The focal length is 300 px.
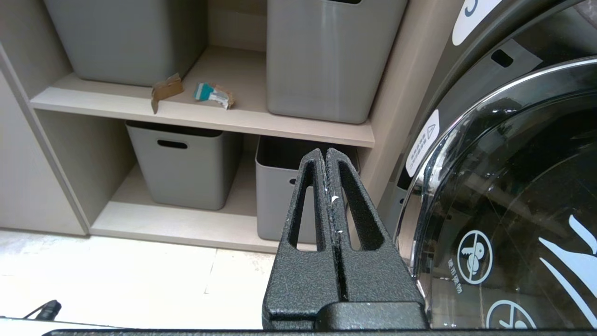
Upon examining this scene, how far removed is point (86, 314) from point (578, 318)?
0.942 m

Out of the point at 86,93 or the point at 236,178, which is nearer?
the point at 86,93

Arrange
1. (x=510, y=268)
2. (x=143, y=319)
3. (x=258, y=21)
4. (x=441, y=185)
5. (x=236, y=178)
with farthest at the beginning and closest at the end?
(x=236, y=178) → (x=258, y=21) → (x=143, y=319) → (x=441, y=185) → (x=510, y=268)

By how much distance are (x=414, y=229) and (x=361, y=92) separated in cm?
35.2

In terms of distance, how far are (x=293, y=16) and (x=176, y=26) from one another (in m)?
0.308

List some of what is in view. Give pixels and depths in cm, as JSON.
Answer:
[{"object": "washer", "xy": [512, 186], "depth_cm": 27.8}, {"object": "brown cardboard scrap", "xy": [165, 90], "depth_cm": 70.8}]

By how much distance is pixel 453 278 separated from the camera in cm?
34.5

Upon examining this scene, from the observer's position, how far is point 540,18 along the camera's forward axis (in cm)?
27.2

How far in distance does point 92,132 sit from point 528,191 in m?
0.989

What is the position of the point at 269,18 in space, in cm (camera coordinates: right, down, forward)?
(-5.7, -29.5, 58.1)

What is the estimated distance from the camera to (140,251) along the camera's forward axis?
2.929 ft

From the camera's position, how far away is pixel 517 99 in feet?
0.926

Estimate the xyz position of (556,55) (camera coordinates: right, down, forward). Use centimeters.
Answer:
(22.3, -9.9, 25.4)

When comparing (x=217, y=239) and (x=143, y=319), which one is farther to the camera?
(x=217, y=239)

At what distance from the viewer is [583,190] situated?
8.60 inches

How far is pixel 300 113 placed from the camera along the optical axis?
71.1cm

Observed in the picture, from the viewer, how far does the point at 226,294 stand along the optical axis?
0.830 metres

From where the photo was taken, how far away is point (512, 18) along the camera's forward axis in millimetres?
295
